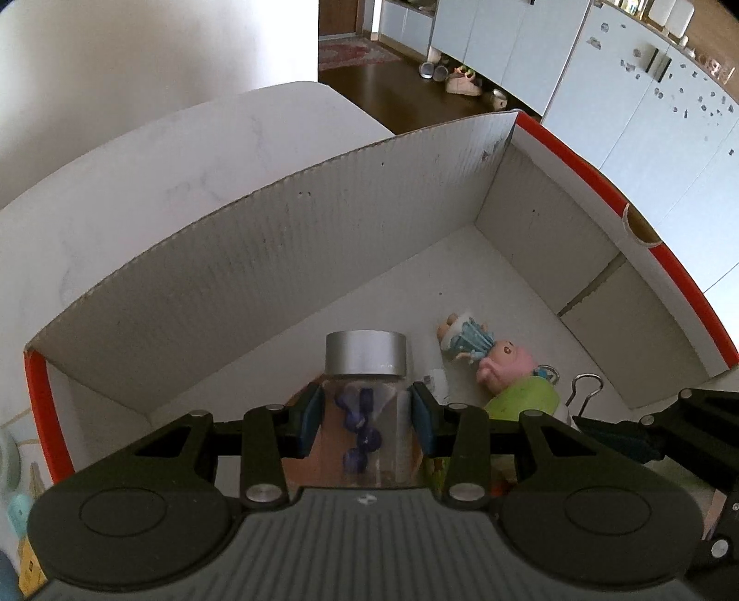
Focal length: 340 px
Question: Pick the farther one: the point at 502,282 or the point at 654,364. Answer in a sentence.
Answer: My answer is the point at 502,282.

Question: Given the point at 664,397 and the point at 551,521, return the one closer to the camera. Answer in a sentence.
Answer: The nearer one is the point at 551,521.

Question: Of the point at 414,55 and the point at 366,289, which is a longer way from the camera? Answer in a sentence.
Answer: I think the point at 414,55.

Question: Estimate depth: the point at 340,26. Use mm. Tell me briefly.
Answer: Somewhere near 1955 millimeters.

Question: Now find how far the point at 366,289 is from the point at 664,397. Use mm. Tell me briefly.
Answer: Straight line: 222 millimeters.

